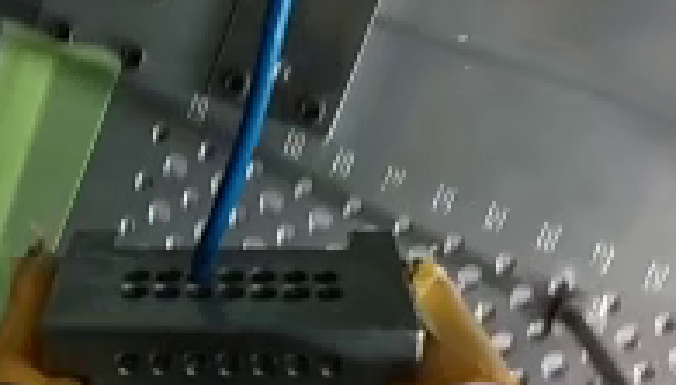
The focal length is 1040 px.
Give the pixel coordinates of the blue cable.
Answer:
[282, 12]

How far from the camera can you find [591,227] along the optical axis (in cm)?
40.0

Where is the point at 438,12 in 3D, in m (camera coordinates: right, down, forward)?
(0.037, -0.067, 0.392)

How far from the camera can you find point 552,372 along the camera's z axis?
0.410 meters

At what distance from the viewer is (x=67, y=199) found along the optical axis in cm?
40.9

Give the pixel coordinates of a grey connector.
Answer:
(223, 293)

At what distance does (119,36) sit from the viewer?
1.310ft

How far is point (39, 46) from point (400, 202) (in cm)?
15.4

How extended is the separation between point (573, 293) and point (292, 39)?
14.1 cm

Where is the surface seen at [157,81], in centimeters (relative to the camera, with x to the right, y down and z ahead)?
(-7.0, -4.3, 40.1)

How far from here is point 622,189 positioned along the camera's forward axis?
0.397 m

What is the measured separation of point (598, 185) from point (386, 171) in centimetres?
7.6

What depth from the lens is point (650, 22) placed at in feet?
1.274

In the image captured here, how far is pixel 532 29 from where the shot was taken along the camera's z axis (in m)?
0.391

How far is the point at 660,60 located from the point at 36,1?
0.776ft

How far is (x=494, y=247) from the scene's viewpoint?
0.403 meters
